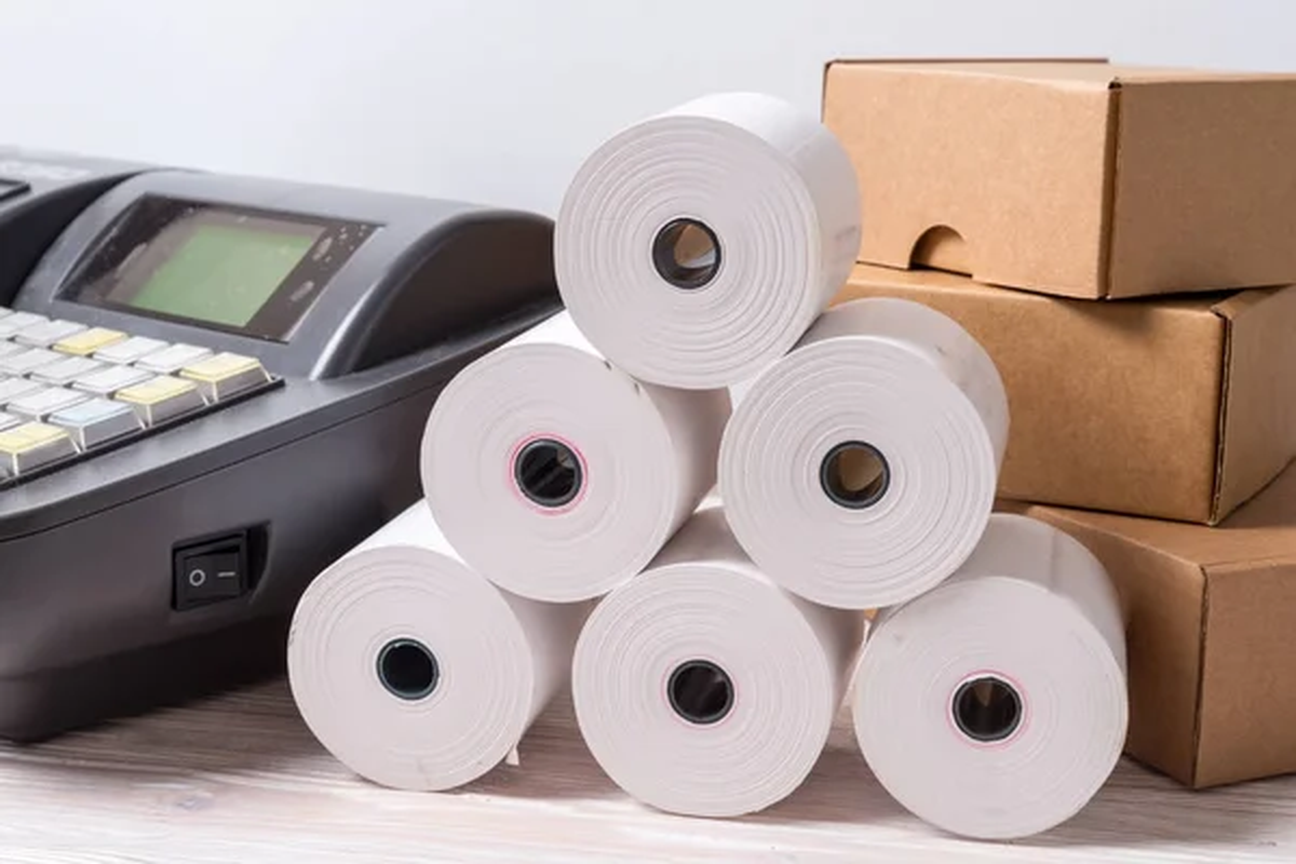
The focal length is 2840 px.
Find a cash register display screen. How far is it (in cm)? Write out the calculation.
Location: (214, 264)
Edges: (72, 273), (379, 230)
Size in pixels = √((379 − 72)² + (273 − 230)²) = 310 px
Actual size ≈ 7.6 cm
Depth = focal length × actual size ÷ size in pixels = 2840 × 7.6 ÷ 310 = 69.6 cm
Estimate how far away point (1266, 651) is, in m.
0.615
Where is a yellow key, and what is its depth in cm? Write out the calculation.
Location: (156, 389)
Edges: (117, 396), (195, 385)
Size in pixels = √((195 − 117)² + (396 − 385)²) = 79 px
Actual size ≈ 1.8 cm
Depth = focal length × actual size ÷ size in pixels = 2840 × 1.8 ÷ 79 = 64.7 cm
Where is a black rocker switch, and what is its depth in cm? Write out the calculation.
Location: (210, 573)
Edges: (173, 597), (245, 549)
Size in pixels = √((245 − 173)² + (597 − 549)²) = 87 px
Actual size ≈ 1.9 cm
Depth = focal length × actual size ÷ size in pixels = 2840 × 1.9 ÷ 87 = 62.0 cm
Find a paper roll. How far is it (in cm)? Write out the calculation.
Location: (1001, 687)
Edges: (940, 826), (1061, 532)
Size in pixels = √((1061 − 940)² + (826 − 532)²) = 318 px
Actual size ≈ 6.6 cm
Depth = focal length × actual size ÷ size in pixels = 2840 × 6.6 ÷ 318 = 58.9 cm
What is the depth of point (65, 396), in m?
0.632
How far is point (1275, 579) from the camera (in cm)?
61.1
